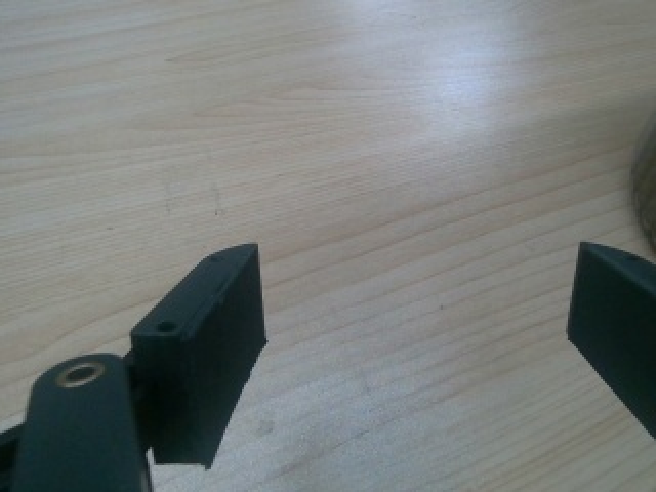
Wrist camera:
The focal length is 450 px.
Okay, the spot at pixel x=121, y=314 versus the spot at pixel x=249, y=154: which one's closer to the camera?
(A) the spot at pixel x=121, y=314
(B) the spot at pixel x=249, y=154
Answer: A
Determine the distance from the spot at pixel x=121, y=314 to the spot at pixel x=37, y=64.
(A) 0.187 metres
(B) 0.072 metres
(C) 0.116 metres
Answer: A
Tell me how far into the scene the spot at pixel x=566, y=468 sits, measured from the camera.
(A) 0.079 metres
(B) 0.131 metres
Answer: B
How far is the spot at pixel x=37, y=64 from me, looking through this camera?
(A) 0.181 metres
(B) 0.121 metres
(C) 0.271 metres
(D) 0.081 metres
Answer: C
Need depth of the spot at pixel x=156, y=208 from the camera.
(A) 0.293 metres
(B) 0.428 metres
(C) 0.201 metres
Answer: C
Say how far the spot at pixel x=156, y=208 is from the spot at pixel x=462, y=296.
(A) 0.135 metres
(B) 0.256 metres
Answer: A
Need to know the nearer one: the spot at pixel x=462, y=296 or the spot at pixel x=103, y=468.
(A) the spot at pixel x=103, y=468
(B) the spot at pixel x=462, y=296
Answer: A
